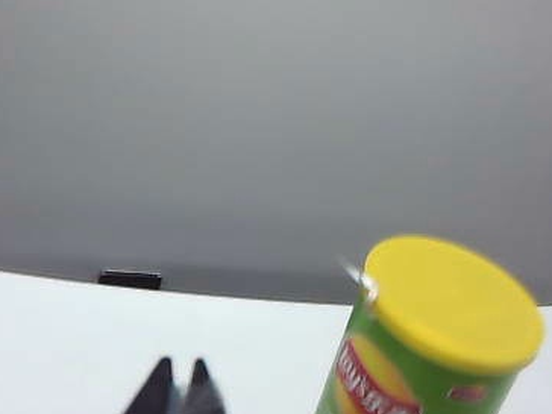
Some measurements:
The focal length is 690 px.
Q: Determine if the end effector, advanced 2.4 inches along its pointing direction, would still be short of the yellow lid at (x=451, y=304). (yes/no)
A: Yes.
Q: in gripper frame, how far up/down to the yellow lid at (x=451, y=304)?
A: 4.6 inches down.
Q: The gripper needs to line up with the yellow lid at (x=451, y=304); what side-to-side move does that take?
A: 3.4 inches to the right.
